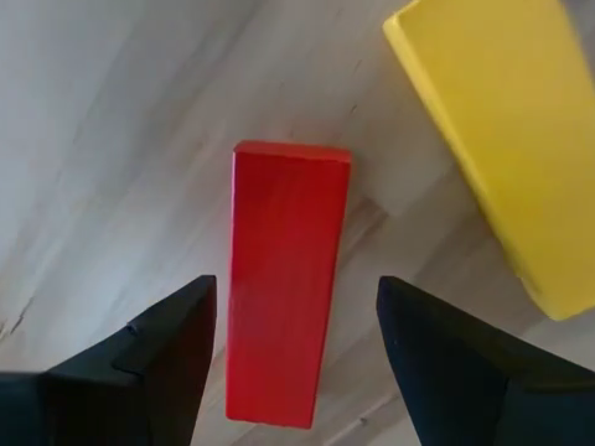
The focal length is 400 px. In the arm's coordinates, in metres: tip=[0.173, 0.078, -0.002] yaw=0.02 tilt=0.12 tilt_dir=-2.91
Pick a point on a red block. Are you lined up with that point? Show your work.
Red block: at (288, 175)
Where the gripper would land: (305, 296)
Offset right in the image ≈ -0.005 m
Offset up in the image ≈ 0.034 m
Image right, in the arm's axes = (cos(yaw), sin(yaw)) = (cos(0.02), sin(0.02)) = (1.000, 0.020)
Image up, in the arm's axes = (-sin(yaw), cos(yaw)) = (-0.020, 1.000)
Move = offset right · image right + offset up · image up = -0.005 · (1.000, 0.020) + 0.034 · (-0.020, 1.000) = (-0.006, 0.034) m
New position = tip + move = (0.173, 0.078) + (-0.006, 0.034) = (0.167, 0.112) m
Distance to move = √((-0.006)² + 0.034²) = 0.035 m
Lined up (within 0.02 m)? 0.035 ≥ 0.02, so no
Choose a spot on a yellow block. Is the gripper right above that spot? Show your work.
Yellow block: at (490, 53)
Where the gripper would land: (305, 296)
Offset right in the image ≈ 0.037 m
Offset up in the image ≈ 0.061 m
Image right, in the arm's axes = (cos(yaw), sin(yaw)) = (cos(0.02), sin(0.02)) = (1.000, 0.020)
Image up, in the arm's axes = (-sin(yaw), cos(yaw)) = (-0.020, 1.000)
Move = offset right · image right + offset up · image up = 0.037 · (1.000, 0.020) + 0.061 · (-0.020, 1.000) = (0.036, 0.062) m
New position = tip + move = (0.173, 0.078) + (0.036, 0.062) = (0.209, 0.140) m
Distance to move = √(0.036² + 0.062²) = 0.072 m
Lined up (within 0.02 m)? 0.072 ≥ 0.02, so no
